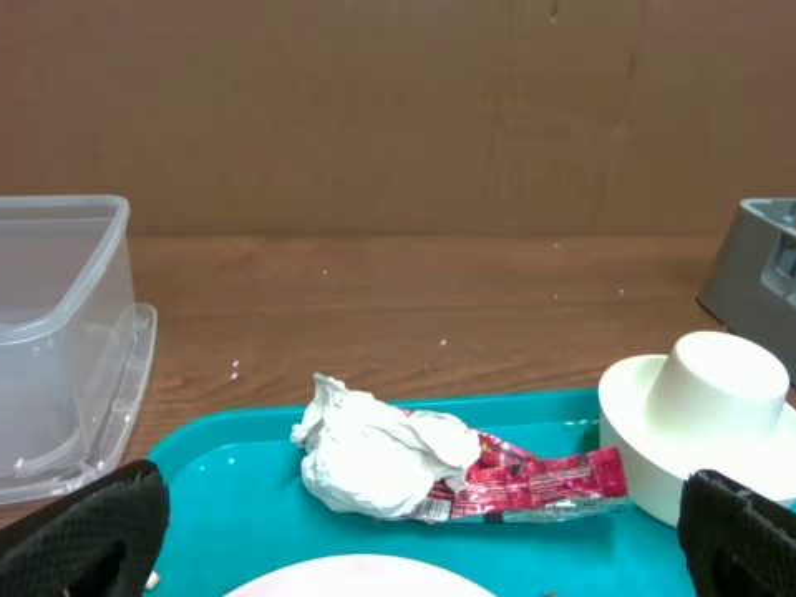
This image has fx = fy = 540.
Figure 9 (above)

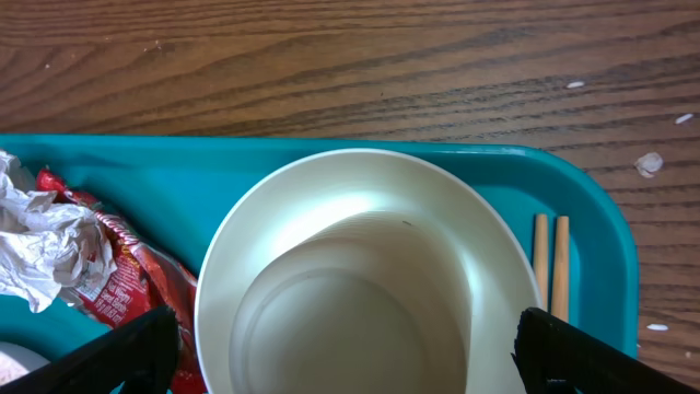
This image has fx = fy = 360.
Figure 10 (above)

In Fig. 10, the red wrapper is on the left.
